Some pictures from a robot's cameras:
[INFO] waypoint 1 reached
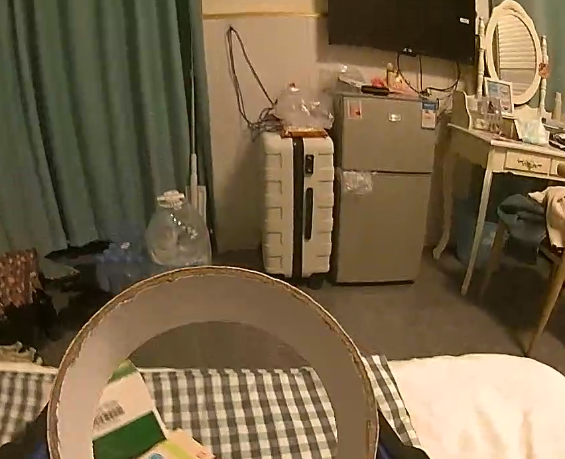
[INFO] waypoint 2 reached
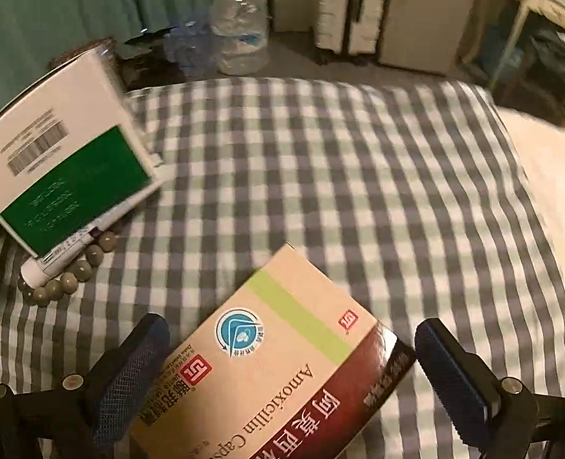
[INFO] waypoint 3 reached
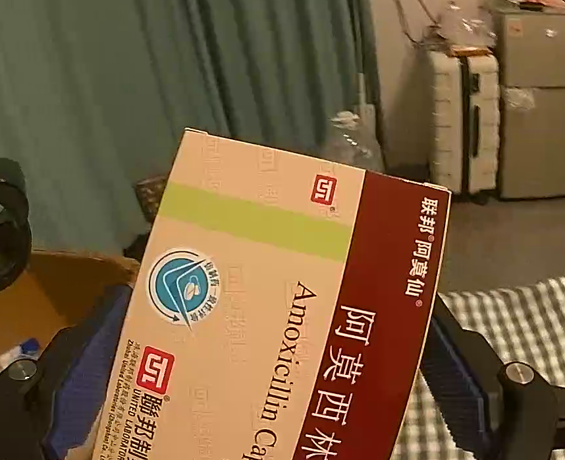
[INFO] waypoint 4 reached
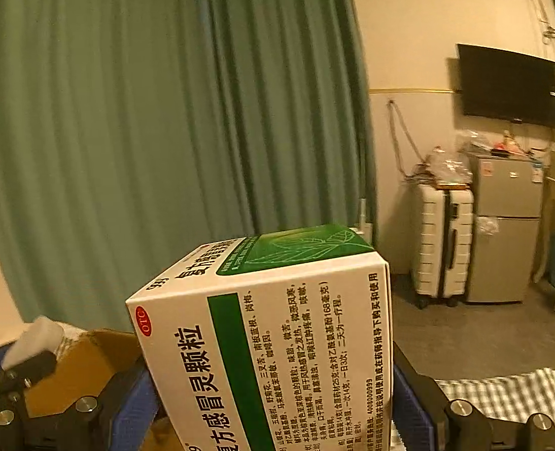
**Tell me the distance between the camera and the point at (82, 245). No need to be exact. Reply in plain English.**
3 ft.

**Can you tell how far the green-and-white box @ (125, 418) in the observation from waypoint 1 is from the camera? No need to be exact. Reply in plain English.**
Roughly 1 ft from the viewpoint.

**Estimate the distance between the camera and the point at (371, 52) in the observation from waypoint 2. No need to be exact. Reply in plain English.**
The point at (371, 52) in the observation from waypoint 2 sits about 4 ft away.

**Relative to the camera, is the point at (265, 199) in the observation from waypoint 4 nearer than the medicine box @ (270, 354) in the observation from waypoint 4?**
no

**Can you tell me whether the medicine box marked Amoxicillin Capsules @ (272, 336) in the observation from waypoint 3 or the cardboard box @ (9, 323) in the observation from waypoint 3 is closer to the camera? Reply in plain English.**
The medicine box marked Amoxicillin Capsules is closer to the camera.

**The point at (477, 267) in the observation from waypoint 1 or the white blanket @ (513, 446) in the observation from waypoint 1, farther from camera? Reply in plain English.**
That's the point at (477, 267) in the observation from waypoint 1.

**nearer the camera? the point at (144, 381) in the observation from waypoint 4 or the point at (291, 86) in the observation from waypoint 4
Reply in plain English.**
It's the point at (144, 381) in the observation from waypoint 4.

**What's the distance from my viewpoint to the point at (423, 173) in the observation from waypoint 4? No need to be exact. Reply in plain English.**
The depth is 5 ft.

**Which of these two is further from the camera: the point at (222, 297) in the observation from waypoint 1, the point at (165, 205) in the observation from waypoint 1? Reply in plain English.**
The point at (165, 205) in the observation from waypoint 1 is more distant.

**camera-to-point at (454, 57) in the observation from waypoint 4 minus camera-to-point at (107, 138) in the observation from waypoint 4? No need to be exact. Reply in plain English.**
About 1 ft.

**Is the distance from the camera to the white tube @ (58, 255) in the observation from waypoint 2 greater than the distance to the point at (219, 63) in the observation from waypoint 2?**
no

